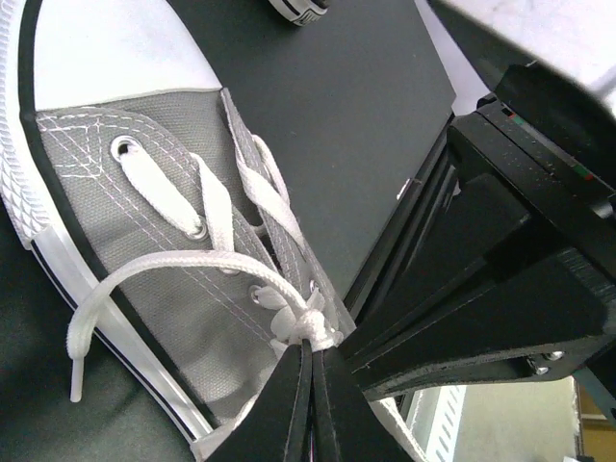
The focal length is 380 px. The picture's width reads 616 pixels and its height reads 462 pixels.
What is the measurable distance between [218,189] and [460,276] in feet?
0.26

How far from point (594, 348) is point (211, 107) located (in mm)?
134

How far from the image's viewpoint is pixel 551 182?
0.10 metres

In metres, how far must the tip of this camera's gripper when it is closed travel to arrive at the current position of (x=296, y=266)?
0.04

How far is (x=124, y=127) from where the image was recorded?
0.11 meters

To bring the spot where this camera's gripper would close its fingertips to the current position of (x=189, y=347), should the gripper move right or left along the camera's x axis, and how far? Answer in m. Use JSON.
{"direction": "left", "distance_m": 0.040}

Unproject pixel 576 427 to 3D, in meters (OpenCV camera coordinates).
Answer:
(0.456, 0.331, 0.638)

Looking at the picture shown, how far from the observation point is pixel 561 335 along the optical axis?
0.271 feet

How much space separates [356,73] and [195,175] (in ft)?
0.86

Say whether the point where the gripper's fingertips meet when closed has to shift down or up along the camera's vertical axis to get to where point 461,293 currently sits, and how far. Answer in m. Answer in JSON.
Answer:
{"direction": "up", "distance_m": 0.017}

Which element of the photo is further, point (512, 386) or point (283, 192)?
point (512, 386)

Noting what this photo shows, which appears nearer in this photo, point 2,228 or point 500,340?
point 500,340

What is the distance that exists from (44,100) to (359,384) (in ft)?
0.40

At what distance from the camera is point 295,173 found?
0.788 ft

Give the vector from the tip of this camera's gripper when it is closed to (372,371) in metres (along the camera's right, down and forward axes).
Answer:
(0.017, 0.006, 0.011)

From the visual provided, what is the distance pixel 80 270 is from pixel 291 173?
0.14 metres

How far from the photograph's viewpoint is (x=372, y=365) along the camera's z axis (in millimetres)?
107

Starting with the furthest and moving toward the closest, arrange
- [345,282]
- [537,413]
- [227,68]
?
[537,413], [345,282], [227,68]

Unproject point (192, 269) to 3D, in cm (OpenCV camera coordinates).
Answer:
(-4.0, 1.2, 12.9)

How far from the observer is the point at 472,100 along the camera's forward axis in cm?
61.0

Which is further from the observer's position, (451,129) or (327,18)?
(327,18)

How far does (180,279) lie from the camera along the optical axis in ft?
0.41

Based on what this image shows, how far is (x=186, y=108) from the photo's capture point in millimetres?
129

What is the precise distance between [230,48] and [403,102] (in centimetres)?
24.5

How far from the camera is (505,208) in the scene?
9.7cm

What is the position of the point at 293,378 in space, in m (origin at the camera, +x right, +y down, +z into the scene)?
(-0.003, 0.027, 0.071)

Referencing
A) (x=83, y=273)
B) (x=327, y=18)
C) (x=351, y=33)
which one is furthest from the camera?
(x=351, y=33)
